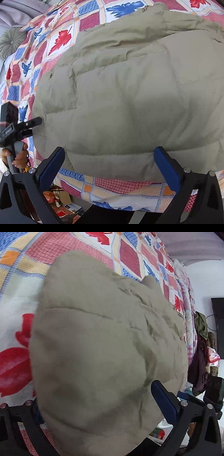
Query: how far away is the khaki quilted jacket at [105, 335] from the camera in this shot
(Unit: cm) Return JSON.
Result: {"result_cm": 8.3}
Query: camera to the spot at pixel [57, 349] distance pls
(Unit: cm) Return JSON.
Result: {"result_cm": 6.5}
Query: How far into the scene is the spot at pixel [82, 320], counting from the camera, in cm? Return JSON.
Result: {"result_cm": 7.4}
Query: Checking: how far is the spot at pixel [183, 290] from my camera right now, in cm? Return JSON.
Result: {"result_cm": 75.2}
Query: Estimate the camera's range to the spot at pixel [22, 342]. (Unit: cm) Return JSON.
Result: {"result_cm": 7.4}
Query: I'd like to know which is nearer the camera: the spot at pixel [145, 312] or the spot at pixel [149, 281]. Return JSON.
Result: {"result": "spot at pixel [145, 312]"}
Query: Along the viewing direction, how far away is the spot at pixel [37, 297], in cm? Return JSON.
Result: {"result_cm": 8.4}
